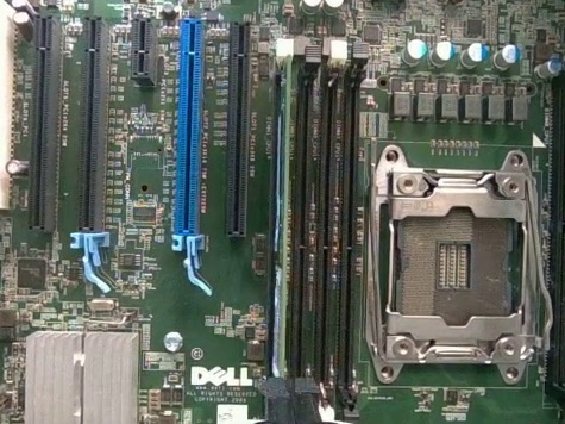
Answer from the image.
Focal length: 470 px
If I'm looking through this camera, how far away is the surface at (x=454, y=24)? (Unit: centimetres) Around 21.4cm.
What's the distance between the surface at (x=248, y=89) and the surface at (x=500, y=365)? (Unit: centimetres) Around 16.5cm.
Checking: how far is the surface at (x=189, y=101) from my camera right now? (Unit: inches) Around 7.8in.
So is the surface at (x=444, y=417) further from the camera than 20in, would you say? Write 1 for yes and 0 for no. 0
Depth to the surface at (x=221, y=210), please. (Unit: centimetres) Around 20.4cm.
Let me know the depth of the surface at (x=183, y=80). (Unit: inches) Around 7.7in.
